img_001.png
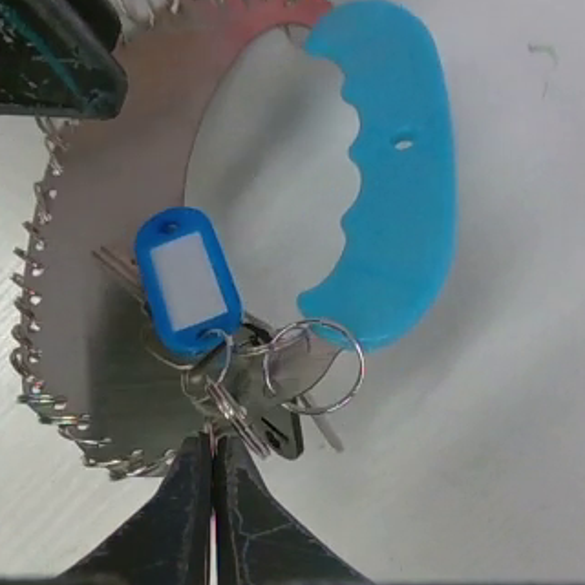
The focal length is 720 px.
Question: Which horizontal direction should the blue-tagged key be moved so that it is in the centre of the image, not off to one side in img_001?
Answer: Right.

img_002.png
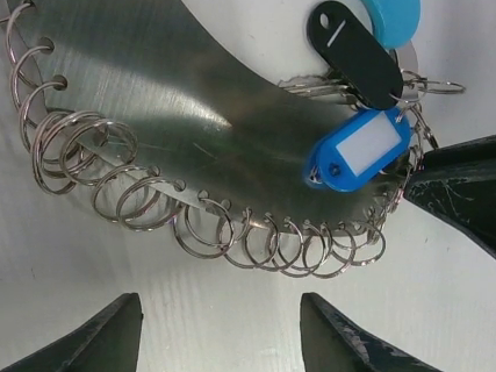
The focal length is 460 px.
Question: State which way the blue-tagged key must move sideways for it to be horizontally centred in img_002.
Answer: Left.

